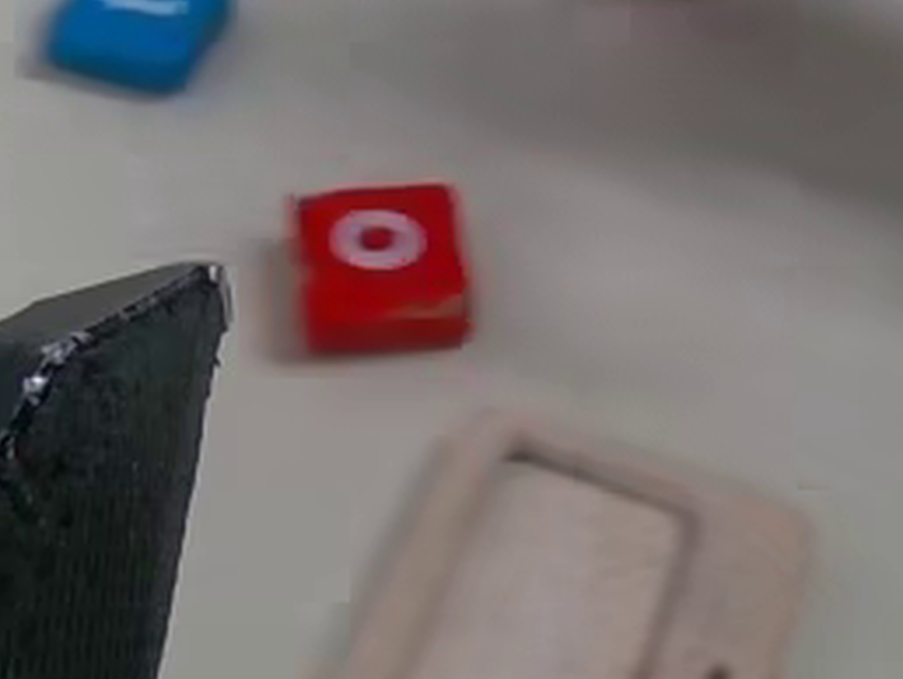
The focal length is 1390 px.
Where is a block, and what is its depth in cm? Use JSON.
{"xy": [141, 15], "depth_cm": 27.3}
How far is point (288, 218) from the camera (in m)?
0.254
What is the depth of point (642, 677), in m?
0.197
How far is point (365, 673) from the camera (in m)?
0.193
